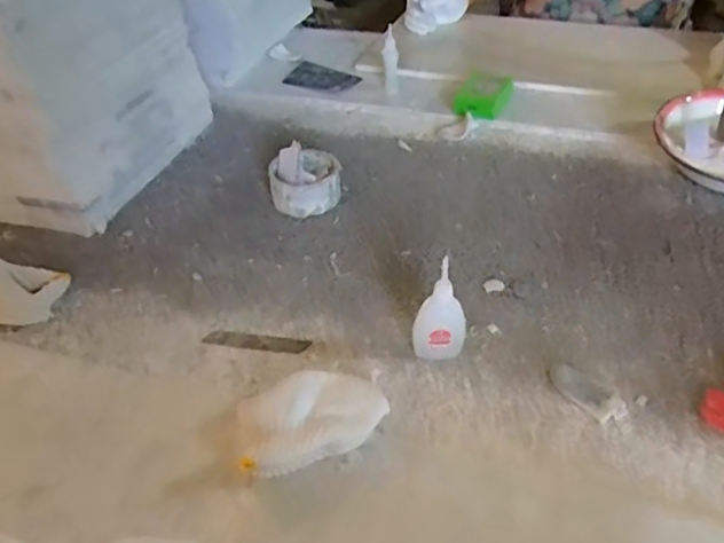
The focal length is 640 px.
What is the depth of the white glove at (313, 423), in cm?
50.0
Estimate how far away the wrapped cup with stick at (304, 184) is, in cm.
75.6
